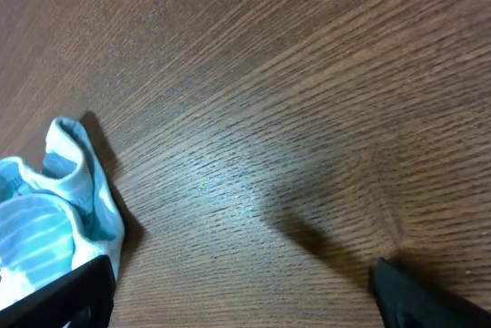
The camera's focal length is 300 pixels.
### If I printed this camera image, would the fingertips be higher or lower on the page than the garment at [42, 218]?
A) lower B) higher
A

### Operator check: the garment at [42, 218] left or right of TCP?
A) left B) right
A

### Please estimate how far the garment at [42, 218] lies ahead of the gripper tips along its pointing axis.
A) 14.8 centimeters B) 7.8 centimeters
B

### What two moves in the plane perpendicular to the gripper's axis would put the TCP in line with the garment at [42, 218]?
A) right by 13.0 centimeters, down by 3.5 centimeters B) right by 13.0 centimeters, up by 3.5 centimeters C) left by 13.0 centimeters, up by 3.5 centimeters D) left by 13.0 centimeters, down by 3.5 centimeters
D

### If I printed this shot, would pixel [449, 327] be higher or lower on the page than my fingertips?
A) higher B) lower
B

